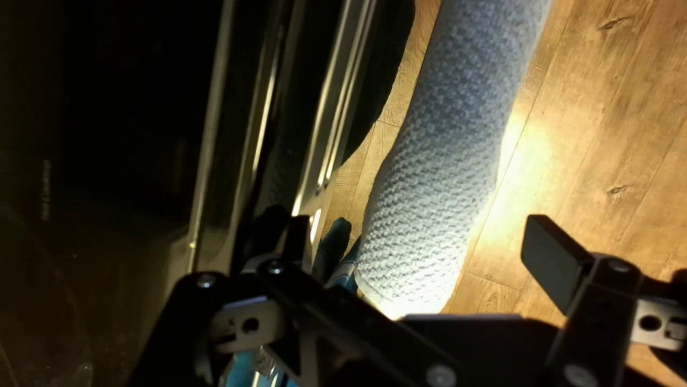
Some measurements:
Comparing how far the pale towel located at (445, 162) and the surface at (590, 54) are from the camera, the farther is the surface at (590, 54).
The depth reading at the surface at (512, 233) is 1017 millimetres.
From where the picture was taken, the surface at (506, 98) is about 159 millimetres away.
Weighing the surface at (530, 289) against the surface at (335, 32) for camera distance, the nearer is the surface at (335, 32).
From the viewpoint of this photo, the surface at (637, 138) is 891 millimetres away.
